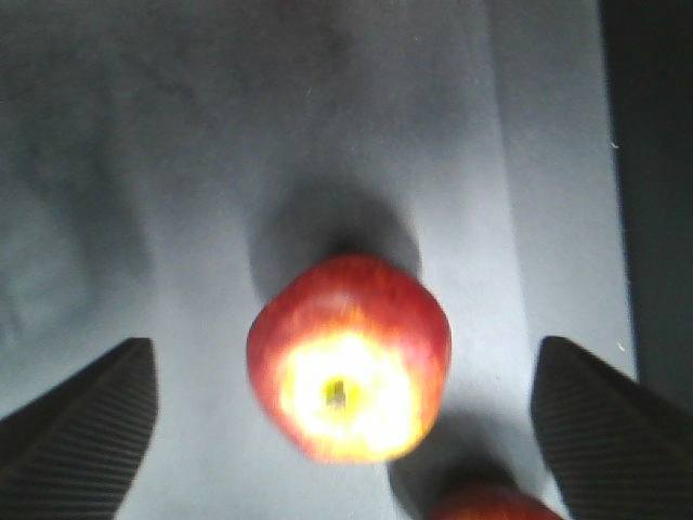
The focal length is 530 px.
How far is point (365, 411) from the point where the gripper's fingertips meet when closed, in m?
0.05

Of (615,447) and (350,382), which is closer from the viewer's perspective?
(615,447)

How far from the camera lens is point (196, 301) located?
9.78 inches

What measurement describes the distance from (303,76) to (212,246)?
0.09 m

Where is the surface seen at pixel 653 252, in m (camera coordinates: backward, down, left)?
(-0.222, 0.002, -0.122)

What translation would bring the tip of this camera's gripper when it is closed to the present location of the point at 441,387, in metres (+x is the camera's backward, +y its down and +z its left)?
(-0.055, 0.016, -0.029)

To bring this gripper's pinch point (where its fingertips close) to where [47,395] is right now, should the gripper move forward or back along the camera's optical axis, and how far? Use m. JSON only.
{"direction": "back", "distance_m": 0.033}

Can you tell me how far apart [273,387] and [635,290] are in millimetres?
158

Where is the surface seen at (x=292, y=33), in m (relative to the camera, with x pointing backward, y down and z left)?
(-0.219, -0.087, 0.025)

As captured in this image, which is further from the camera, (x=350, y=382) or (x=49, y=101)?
(x=49, y=101)

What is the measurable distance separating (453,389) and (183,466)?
137 mm

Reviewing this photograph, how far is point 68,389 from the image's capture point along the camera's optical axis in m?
0.09

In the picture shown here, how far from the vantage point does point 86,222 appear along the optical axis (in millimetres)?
245

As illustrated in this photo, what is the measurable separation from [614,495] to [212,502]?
0.23 m

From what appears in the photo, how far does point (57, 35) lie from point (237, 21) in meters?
0.07

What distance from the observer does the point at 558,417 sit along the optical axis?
110mm

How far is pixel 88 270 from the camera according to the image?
0.25 meters

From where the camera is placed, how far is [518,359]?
24.5cm

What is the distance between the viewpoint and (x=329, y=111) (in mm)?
225

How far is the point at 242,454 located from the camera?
263mm

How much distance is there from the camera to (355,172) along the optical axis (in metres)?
0.23

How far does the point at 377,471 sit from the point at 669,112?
0.20 meters

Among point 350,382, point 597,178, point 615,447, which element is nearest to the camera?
point 615,447

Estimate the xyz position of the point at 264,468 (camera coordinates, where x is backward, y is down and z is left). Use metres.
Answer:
(-0.264, 0.108, 0.043)

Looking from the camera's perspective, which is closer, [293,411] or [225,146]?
[293,411]

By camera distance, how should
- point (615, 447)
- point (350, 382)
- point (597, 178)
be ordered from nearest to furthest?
point (615, 447), point (350, 382), point (597, 178)

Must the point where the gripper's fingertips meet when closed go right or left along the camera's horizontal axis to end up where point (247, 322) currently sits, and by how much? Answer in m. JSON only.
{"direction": "left", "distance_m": 0.049}
